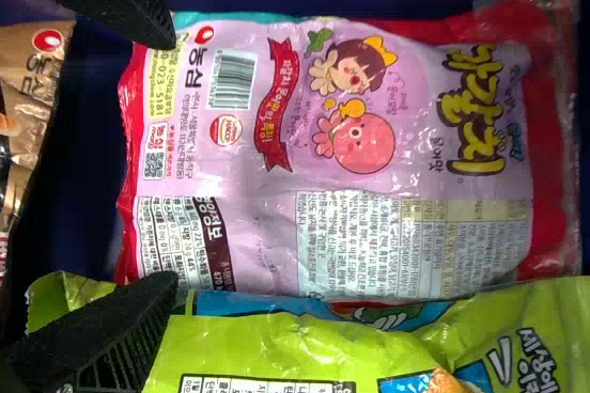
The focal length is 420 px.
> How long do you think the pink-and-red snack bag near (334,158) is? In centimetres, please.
About 21.1 cm.
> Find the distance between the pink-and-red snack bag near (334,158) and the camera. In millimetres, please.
About 185 mm.
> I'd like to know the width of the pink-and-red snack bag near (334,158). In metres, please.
About 0.130 m.
